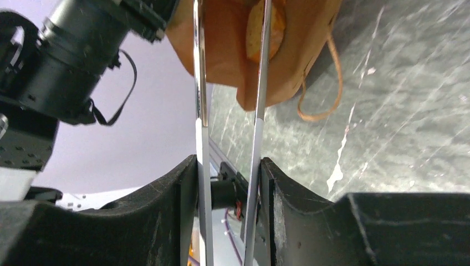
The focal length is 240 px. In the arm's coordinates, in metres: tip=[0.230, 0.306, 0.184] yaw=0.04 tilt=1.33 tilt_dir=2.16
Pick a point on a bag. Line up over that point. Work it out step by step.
Bag: pixel (310, 14)
Going straight down, the gripper lands at: (404, 160)
Error right in the picture ≈ -0.085 m
Error up in the picture ≈ 0.185 m
Picture right, in the arm's axes = (cos(yaw), sin(yaw)) = (cos(0.04), sin(0.04)) = (0.999, 0.040)
Picture up, in the arm's axes = (-sin(yaw), cos(yaw)) = (-0.040, 0.999)
Move = error right × picture right + error up × picture up = -0.085 × (0.999, 0.040) + 0.185 × (-0.040, 0.999) = (-0.092, 0.181) m
Goal = tip + move = (0.230, 0.306) + (-0.092, 0.181) = (0.138, 0.487) m
Distance to move = √((-0.092)² + 0.181²) = 0.203 m
Lined up before moving (within 0.02 m)? 0.203 ≥ 0.02, so no
